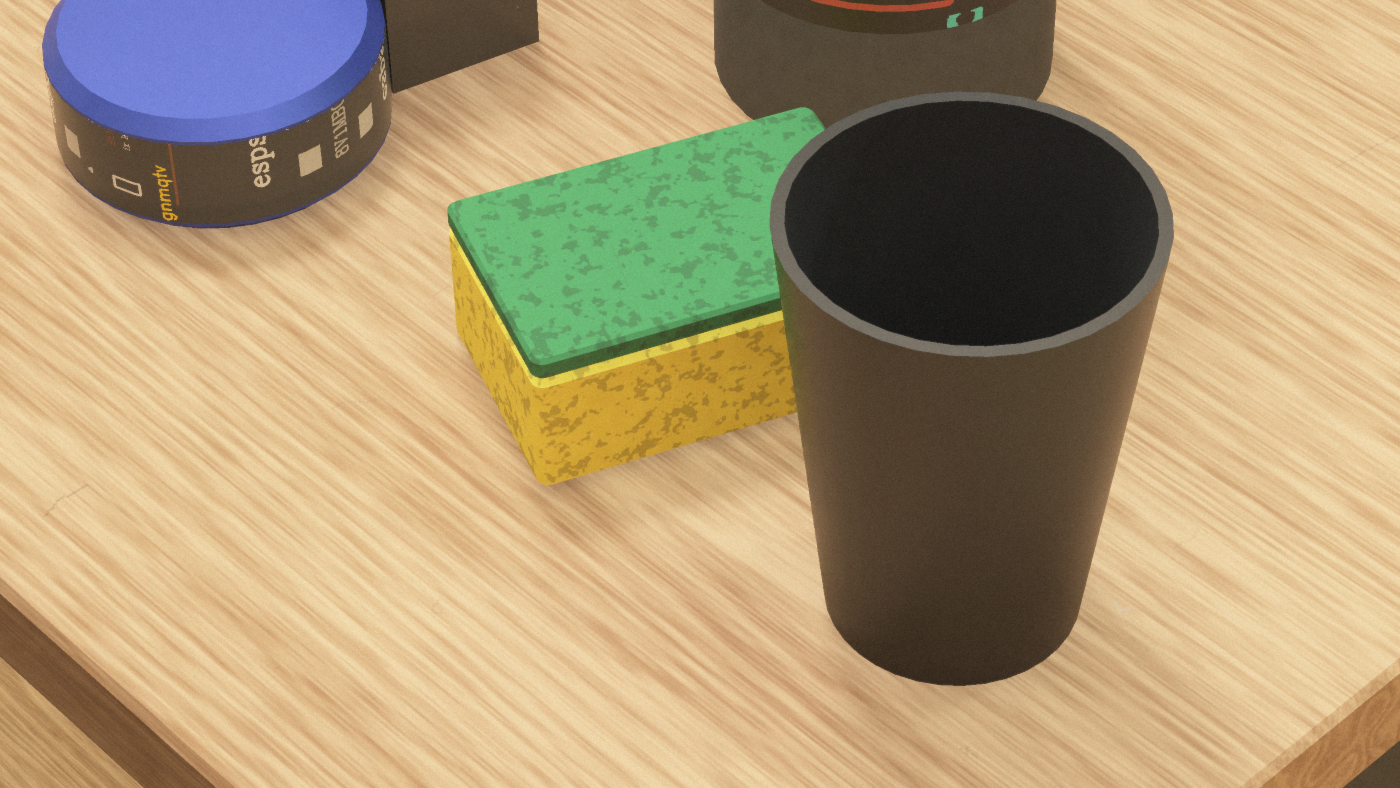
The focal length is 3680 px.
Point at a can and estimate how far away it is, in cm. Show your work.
Location: (217, 103)
Edge pixels: (52, 114), (391, 114)
Size in the image = 391 − 52 = 339 px
Actual size ≈ 8.4 cm
Distance = focal length × actual size ÷ size in the image = 3680 × 8.4 ÷ 339 = 91.2 cm
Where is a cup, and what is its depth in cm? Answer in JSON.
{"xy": [960, 435], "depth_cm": 73.2}
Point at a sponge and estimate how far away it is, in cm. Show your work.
Location: (631, 298)
Edge pixels: (621, 156), (698, 440)
Size in the image = √((698 − 621)² + (440 − 156)²) = 294 px
Actual size ≈ 7.1 cm
Distance = focal length × actual size ÷ size in the image = 3680 × 7.1 ÷ 294 = 88.9 cm
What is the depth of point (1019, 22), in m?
0.913
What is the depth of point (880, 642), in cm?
79.4
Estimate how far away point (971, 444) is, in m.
0.734
